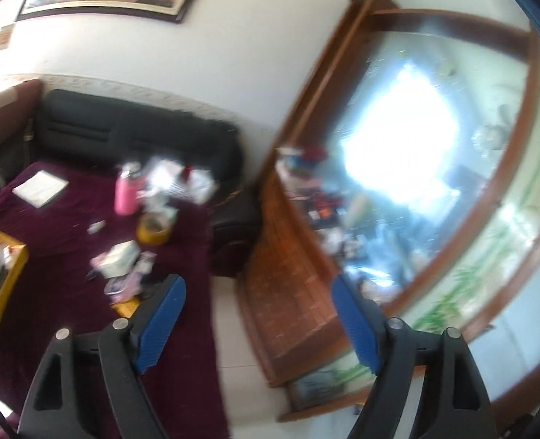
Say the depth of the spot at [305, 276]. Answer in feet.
3.4 ft
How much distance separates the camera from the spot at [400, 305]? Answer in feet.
2.4 ft
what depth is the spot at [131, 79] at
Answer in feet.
4.1 ft
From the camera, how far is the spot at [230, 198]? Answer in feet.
4.9 ft
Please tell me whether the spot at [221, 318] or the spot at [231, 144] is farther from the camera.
the spot at [231, 144]
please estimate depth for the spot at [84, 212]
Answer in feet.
1.9 ft
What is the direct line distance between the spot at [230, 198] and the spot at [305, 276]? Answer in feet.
2.5 ft
